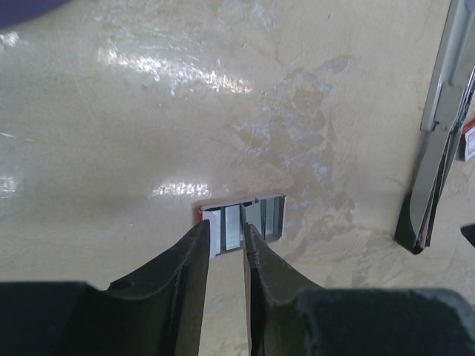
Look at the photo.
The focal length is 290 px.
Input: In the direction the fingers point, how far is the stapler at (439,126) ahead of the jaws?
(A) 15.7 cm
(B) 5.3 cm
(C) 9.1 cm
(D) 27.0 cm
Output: A
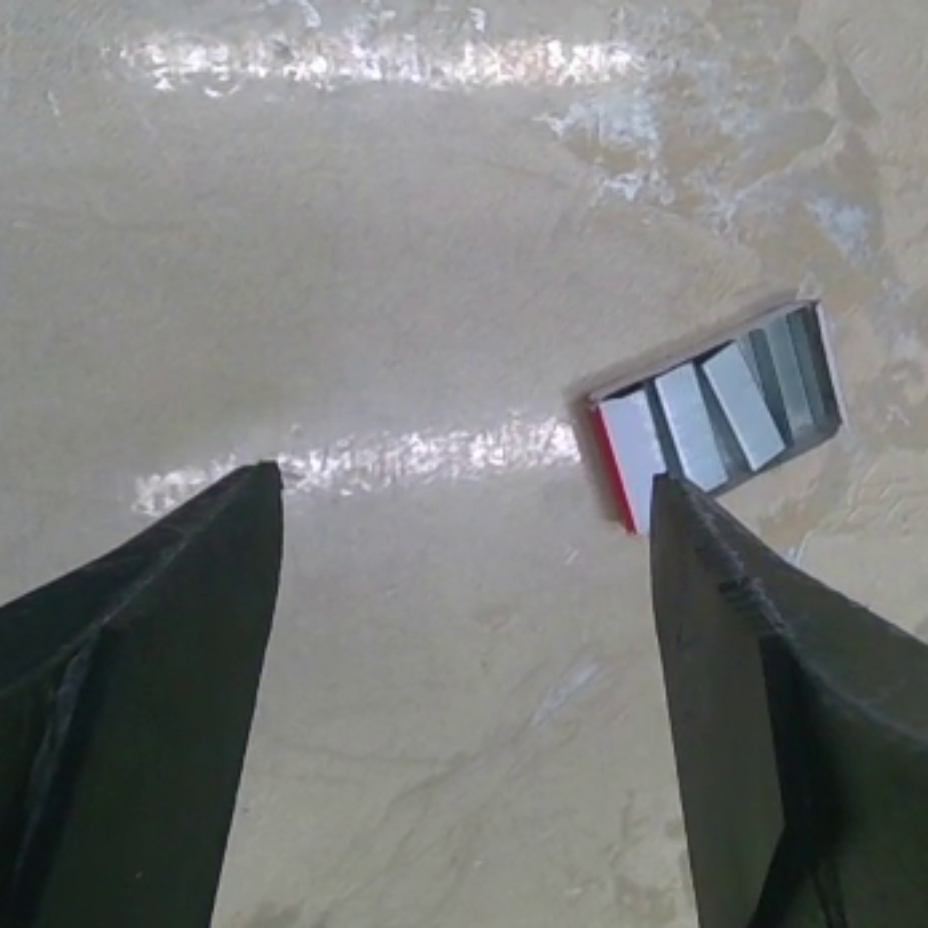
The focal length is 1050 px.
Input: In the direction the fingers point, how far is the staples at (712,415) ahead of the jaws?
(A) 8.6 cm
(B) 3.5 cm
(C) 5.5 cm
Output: A
